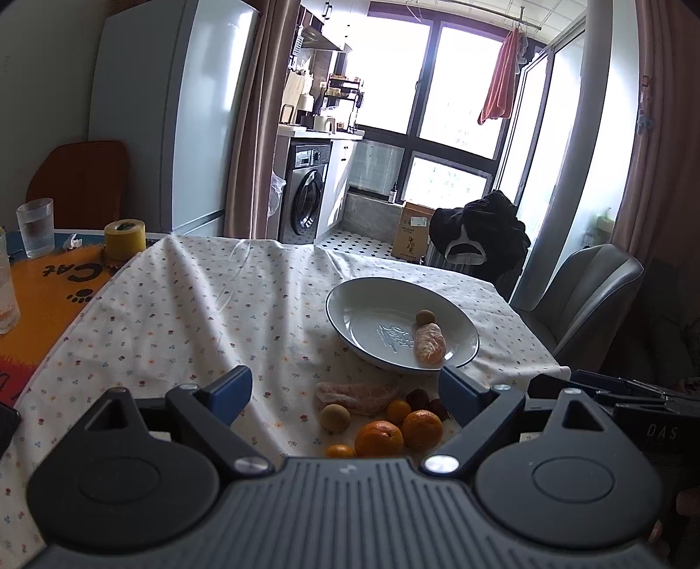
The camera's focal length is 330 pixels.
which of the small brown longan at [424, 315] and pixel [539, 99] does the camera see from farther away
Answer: pixel [539, 99]
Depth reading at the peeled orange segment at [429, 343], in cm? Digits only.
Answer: 39.9
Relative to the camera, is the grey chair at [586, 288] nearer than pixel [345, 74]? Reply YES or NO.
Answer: YES
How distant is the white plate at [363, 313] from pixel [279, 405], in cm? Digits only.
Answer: 19.5
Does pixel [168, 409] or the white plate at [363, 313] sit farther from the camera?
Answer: white plate at [363, 313]
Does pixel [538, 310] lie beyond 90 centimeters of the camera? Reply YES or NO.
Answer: YES
